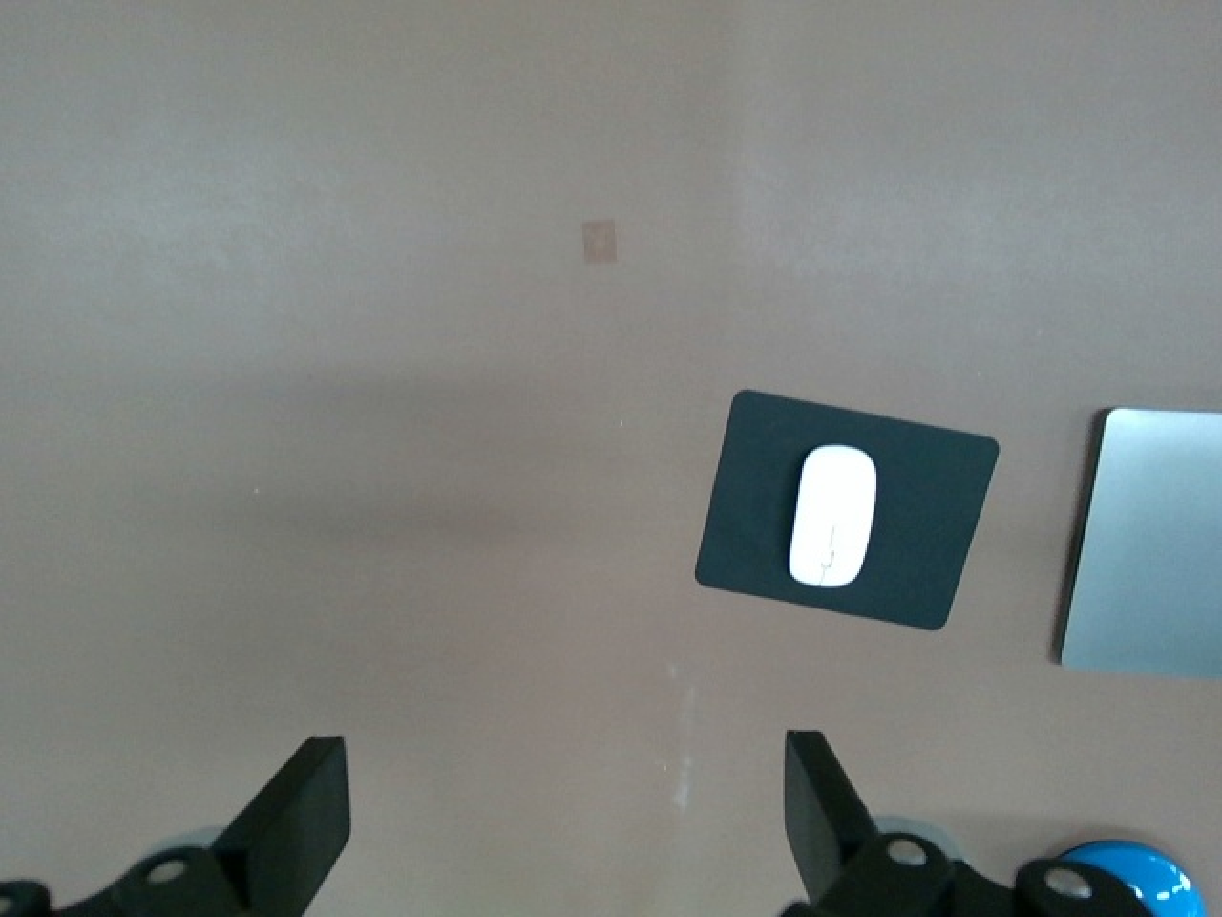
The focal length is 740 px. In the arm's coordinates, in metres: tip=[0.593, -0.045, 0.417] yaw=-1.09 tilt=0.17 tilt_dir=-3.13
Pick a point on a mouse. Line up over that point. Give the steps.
Mouse: pixel (837, 486)
Spot straight below the gripper: (645, 418)
Error right in the image ≈ 0.147 m
Error up in the image ≈ -0.052 m
Image right, in the arm's axes = (cos(yaw), sin(yaw)) = (cos(-1.09), sin(-1.09)) = (0.462, -0.887)
Image up, in the arm's axes = (-sin(yaw), cos(yaw)) = (0.887, 0.462)
Move = error right × image right + error up × image up = 0.147 × (0.462, -0.887) + (-0.052) × (0.887, 0.462) = (0.022, -0.154) m
New position = tip + move = (0.593, -0.045) + (0.022, -0.154) = (0.615, -0.199) m
Length of the move = √(0.022² + (-0.154)²) = 0.156 m
Lined up before moving (within 0.02 m)? 0.156 ≥ 0.02, so no
